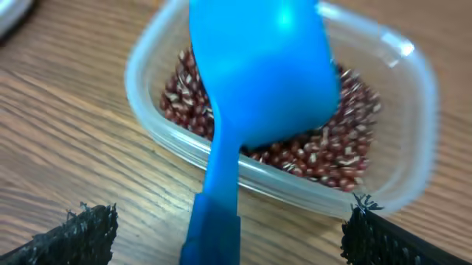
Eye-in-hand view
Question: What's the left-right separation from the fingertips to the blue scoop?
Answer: About 0.010 metres to the right.

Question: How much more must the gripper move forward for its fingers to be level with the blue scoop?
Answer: 0.029 metres in the pointing direction.

